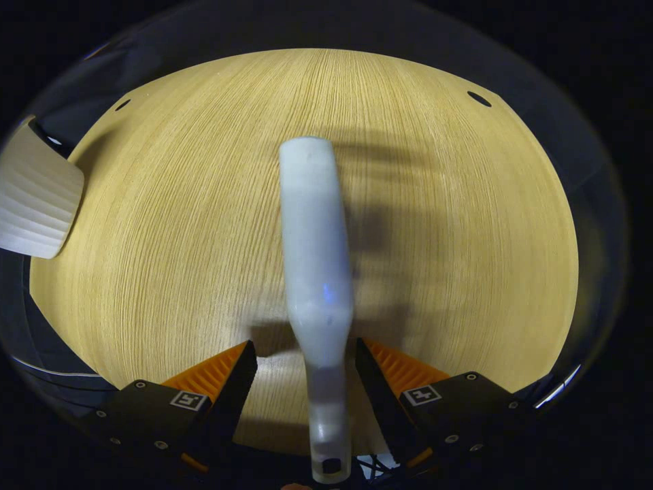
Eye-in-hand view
What's the camera's distance to the wooden table @ (167, 238)?
Depth: 0.173 m.

From where this photo was taken, how far away is the spot at (377, 337)?
0.160 m or so.

How far away from the viewer does the spot at (396, 295) sit?
Close to 0.171 m.

The spot at (359, 246): more than 0.3 m from the lens or not?
no

